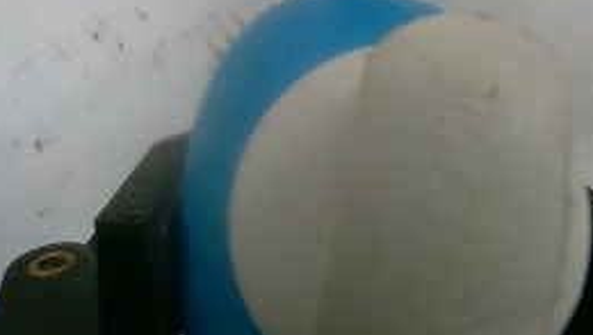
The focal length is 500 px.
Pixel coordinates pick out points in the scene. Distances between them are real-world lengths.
Euclidean the point at (548, 28)–the point at (55, 274):
33.1 centimeters
range the point at (548, 110) to the point at (174, 263):
5.8 centimeters
d(the point at (1, 153), the point at (160, 174)):
26.9 centimeters
the point at (174, 263) distance from viewpoint:
8.0 centimeters
depth of the point at (55, 274):
6.8 centimeters
range to the point at (548, 110):
5.6 centimeters
farther one between the point at (1, 153) and the point at (160, 174):
The point at (1, 153)
the point at (548, 28) range from camera:
31.4 centimeters
